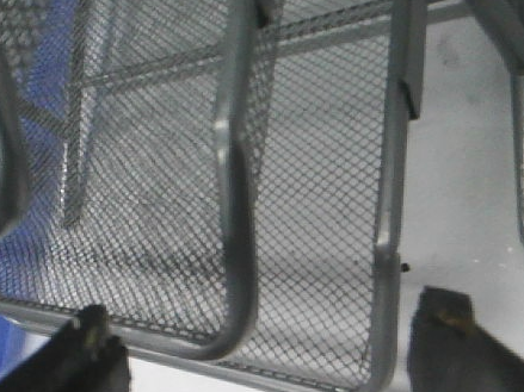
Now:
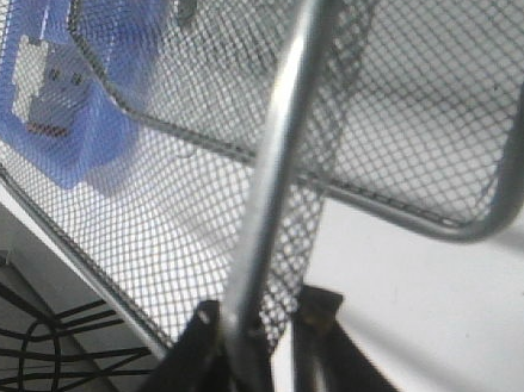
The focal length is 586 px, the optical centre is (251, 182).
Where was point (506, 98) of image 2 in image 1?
[364, 274]
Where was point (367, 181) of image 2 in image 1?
[265, 361]
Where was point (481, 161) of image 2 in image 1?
[356, 330]
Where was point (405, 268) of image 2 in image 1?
out of view
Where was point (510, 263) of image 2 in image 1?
out of view
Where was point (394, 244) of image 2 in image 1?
out of view
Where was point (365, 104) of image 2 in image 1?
hidden
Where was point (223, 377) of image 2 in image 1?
on the gripper
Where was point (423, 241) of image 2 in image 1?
out of view
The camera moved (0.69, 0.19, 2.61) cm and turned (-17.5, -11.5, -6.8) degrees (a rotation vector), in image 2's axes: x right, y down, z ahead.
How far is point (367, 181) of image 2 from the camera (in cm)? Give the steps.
In image 1: (265, 361)
Lens distortion: small
Without the rotation = (265, 361) rotated by (17.5, 11.5, 6.8) degrees = (372, 186)
Disparity in x = 372 - 367 = 5 px, too small to triangulate
Depth by eye: about 23.3 cm
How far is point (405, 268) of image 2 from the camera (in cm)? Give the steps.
In image 1: out of view, so can't triangulate
Depth by eye: about 21.4 cm
